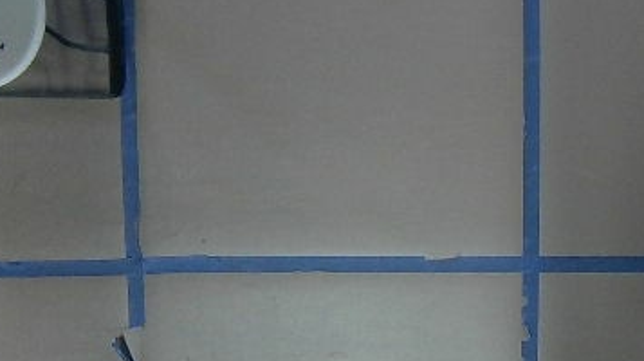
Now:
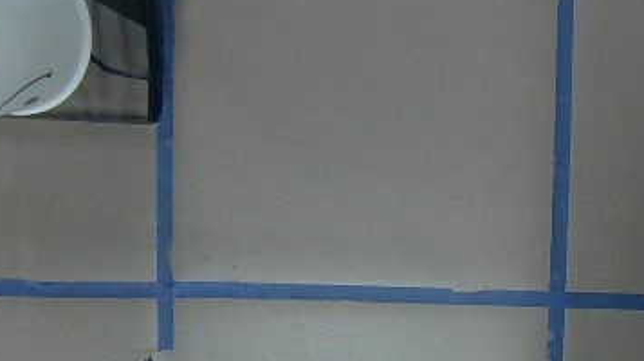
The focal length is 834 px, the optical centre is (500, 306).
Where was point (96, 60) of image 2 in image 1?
[55, 34]
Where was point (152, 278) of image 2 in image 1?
[121, 255]
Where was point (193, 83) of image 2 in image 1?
[155, 55]
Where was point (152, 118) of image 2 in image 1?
[115, 91]
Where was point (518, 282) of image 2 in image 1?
[491, 248]
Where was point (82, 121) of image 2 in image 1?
[43, 97]
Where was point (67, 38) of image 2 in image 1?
[20, 10]
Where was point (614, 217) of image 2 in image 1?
[586, 179]
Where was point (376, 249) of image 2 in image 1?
[346, 219]
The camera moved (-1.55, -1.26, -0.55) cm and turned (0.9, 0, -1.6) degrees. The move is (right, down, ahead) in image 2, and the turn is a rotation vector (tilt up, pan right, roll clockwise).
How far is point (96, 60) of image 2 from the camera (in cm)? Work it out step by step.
Match in image 1: (55, 34)
Lens distortion: small
Corrected for the turn = (55, 34) rotated by (-0.9, 0, 1.6) degrees = (65, 36)
Shift in x = 65 - 96 = -31 px
Pixels from centre = 65 - 500 = -435 px
Depth = (focal length · move right - pixels from centre · move ahead) / shift = (834 · (-1.55) - (-435) · (-0.55)) / (-31) = (-1292.7 - 239.25) / (-31) = -1531.95 / (-31) = 49.4 cm
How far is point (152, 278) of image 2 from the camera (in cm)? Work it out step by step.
Match in image 1: (121, 255)
Lens distortion: small
Corrected for the turn = (121, 255) rotated by (-0.9, 0, 1.6) degrees = (123, 258)
Shift in x = 123 - 152 = -29 px
Pixels from centre = 123 - 500 = -377 px
Depth = (focal length · move right - pixels from centre · move ahead) / shift = (834 · (-1.55) - (-377) · (-0.55)) / (-29) = (-1292.7 - 207.35) / (-29) = -1500.05 / (-29) = 51.7 cm
